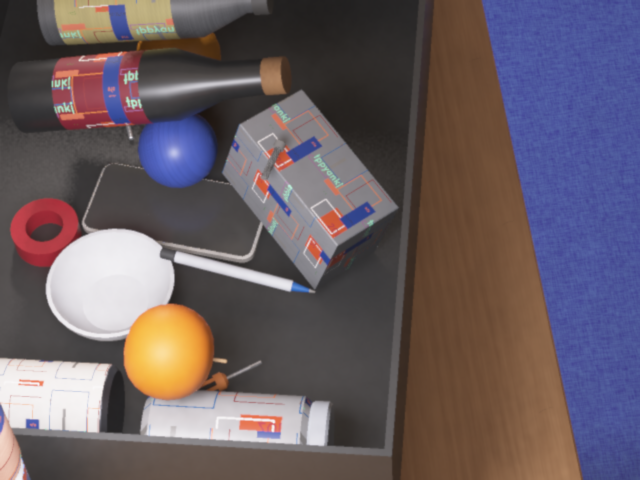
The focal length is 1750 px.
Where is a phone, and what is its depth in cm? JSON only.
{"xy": [175, 213], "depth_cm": 147.7}
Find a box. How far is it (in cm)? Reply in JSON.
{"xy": [309, 189], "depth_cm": 137.5}
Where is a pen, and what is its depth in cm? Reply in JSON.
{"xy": [232, 270], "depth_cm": 140.8}
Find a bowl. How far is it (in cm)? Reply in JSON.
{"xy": [108, 283], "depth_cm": 144.6}
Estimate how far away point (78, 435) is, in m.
1.184
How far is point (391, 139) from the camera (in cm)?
151.9
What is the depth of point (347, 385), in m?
1.386
